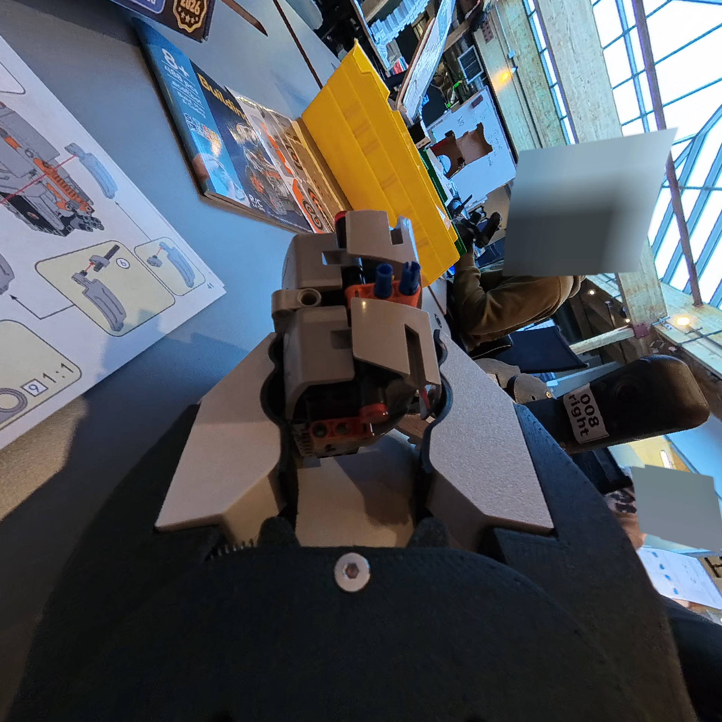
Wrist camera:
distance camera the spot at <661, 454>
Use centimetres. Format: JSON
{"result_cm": 441.3}
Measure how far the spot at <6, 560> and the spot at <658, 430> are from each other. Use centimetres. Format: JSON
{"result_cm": 27.9}
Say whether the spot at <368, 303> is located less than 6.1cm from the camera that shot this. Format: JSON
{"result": false}
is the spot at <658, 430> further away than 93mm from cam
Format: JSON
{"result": true}
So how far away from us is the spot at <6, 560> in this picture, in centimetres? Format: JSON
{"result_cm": 7.7}
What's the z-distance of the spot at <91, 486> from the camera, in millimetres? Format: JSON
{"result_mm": 96}
